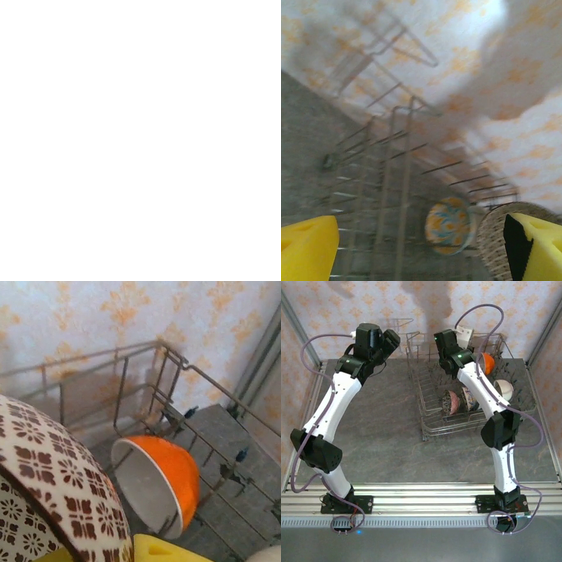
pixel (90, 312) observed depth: 0.326 meters.
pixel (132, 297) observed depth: 0.342 meters.
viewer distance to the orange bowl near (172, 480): 0.291 meters.
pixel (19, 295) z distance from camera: 0.276 meters.
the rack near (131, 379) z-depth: 0.432 meters.
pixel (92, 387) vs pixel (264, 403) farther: Pixel (264, 403).
